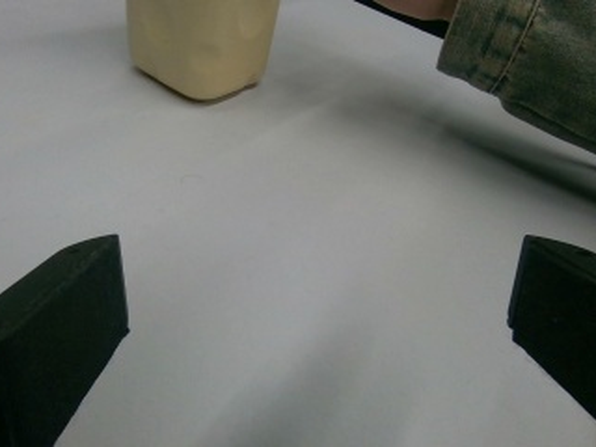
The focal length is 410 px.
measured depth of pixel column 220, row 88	27.6 cm
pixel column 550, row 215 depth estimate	29.7 cm
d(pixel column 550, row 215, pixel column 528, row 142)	10.6 cm
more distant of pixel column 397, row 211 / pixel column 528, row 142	Pixel column 528, row 142
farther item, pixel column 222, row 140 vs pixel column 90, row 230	Pixel column 222, row 140
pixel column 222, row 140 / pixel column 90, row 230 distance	10.6 cm
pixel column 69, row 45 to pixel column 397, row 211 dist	26.9 cm
